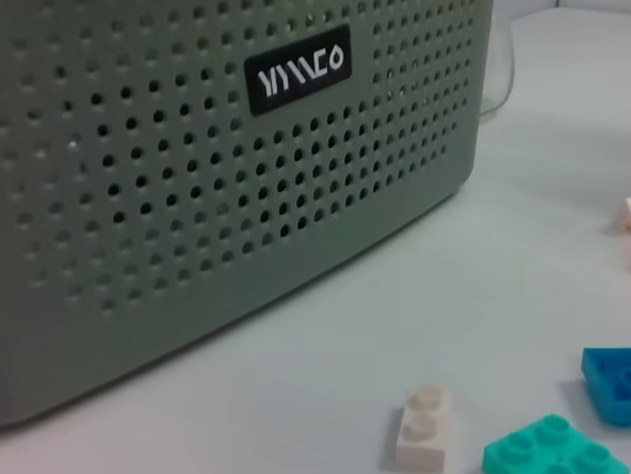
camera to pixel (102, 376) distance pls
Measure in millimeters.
276 mm
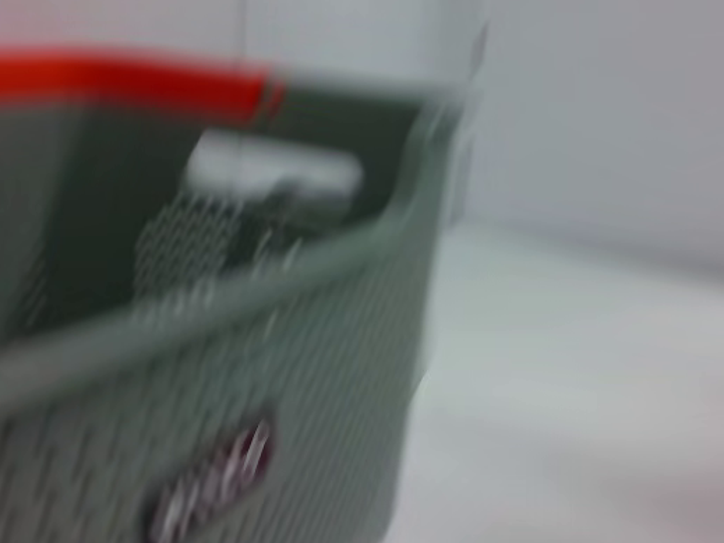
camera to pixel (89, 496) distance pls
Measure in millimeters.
210 mm
